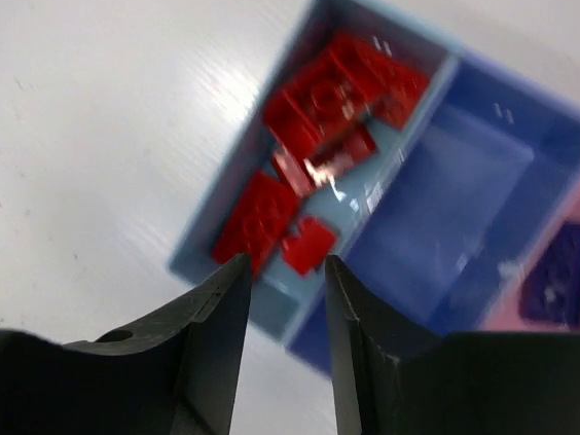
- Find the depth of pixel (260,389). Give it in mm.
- about 285 mm
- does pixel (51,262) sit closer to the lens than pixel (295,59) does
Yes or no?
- no
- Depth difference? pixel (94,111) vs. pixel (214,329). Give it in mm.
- about 199 mm
